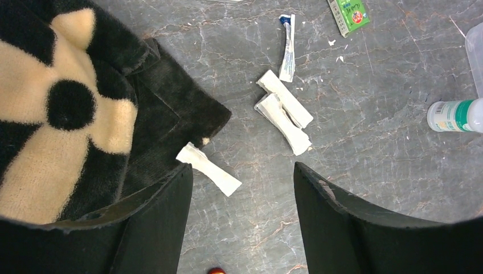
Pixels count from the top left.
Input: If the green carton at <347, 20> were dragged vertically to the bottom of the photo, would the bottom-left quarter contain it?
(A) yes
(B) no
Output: B
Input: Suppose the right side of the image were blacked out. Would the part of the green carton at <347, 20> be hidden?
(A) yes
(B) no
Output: A
